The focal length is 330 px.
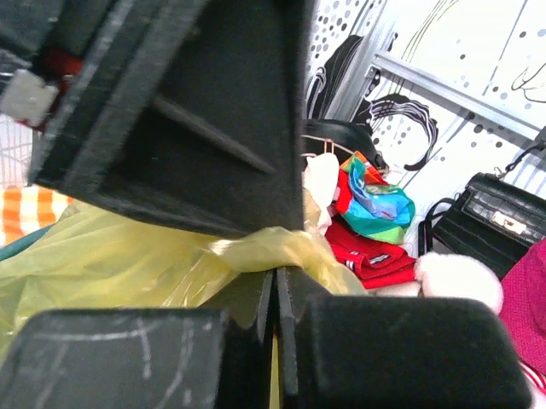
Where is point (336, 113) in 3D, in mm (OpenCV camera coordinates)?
(148, -227, 788)

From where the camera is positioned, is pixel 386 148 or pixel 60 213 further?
pixel 386 148

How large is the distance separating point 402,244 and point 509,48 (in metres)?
0.400

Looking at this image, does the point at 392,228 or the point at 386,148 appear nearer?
the point at 392,228

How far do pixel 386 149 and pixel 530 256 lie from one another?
0.348 meters

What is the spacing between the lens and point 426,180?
66.9cm

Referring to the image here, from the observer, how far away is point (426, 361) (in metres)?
0.035

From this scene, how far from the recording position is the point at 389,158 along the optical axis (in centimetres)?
71.7

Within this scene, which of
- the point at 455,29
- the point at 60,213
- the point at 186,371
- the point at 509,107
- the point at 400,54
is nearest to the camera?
the point at 186,371

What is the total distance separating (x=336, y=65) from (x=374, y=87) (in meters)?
0.099

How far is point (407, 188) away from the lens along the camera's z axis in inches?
27.51

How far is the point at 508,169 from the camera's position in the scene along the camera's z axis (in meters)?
0.509

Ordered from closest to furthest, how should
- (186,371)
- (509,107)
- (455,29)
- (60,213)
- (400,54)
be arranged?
(186,371), (60,213), (509,107), (455,29), (400,54)

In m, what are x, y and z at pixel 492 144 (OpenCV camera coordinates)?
(0.383, -0.114, 0.576)

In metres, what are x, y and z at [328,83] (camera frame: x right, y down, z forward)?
(0.121, -0.281, 0.736)

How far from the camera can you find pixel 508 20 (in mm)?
542

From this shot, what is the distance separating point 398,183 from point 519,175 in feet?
0.705

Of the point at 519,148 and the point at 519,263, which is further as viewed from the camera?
the point at 519,148

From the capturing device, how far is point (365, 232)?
1.942 feet

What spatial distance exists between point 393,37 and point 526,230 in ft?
1.508

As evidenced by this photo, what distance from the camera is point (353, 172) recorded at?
57.5 cm

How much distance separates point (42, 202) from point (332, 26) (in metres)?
0.588

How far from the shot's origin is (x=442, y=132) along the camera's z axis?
63.6cm
